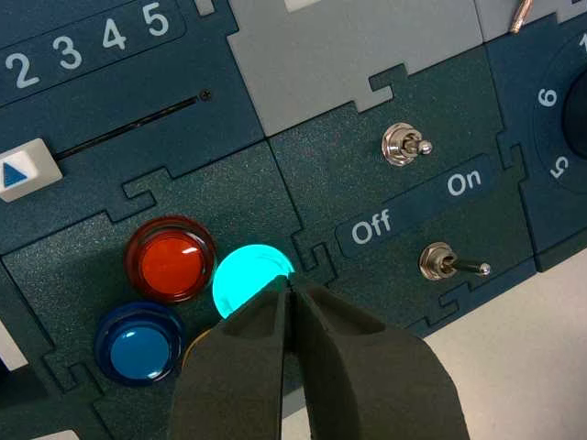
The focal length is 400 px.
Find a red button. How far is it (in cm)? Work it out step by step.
Pixel: (169, 254)
Edge pixels: (125, 259), (214, 259)
Apparent span = 214 - 125 = 89 px
Actual span ≈ 3.1 cm
Depth = focal length * actual span / apparent span = 400 * 3.1 / 89 = 13.9 cm
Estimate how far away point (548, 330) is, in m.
0.312
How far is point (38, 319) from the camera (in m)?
0.138
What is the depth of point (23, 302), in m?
0.136
